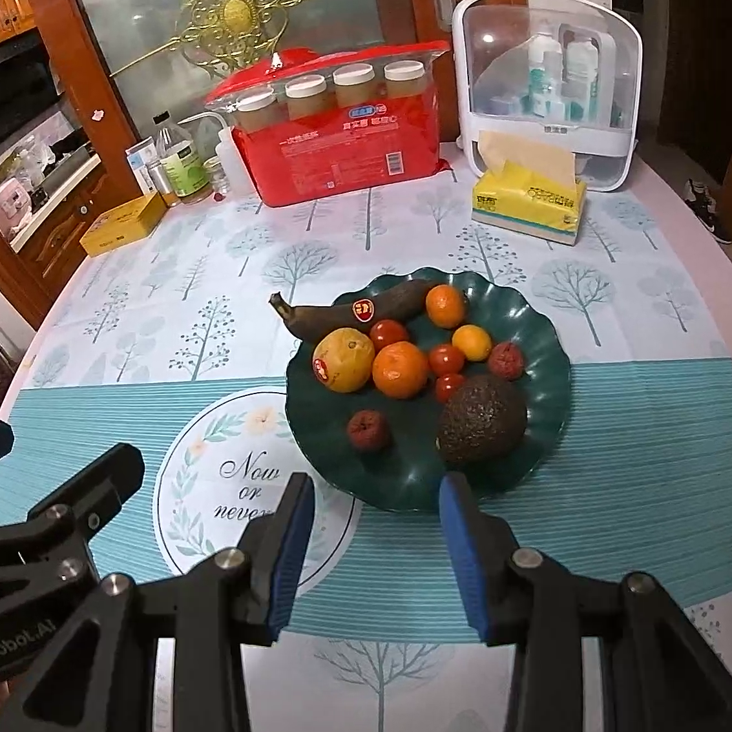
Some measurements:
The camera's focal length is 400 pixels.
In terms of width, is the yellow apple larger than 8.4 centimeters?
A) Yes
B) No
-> B) No
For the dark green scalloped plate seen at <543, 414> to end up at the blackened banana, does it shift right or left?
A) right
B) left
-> B) left
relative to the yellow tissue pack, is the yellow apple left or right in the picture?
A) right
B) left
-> B) left
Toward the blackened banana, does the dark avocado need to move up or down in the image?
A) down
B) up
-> B) up
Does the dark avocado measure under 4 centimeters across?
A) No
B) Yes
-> A) No
